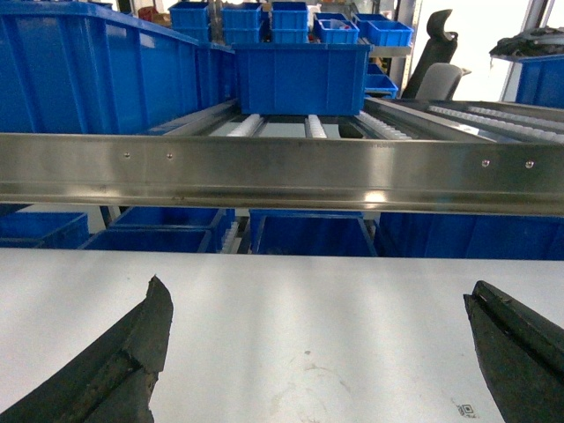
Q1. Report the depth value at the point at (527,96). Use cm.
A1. About 121.6cm.

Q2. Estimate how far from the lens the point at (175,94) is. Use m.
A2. About 0.733m.

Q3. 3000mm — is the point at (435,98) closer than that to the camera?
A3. Yes.

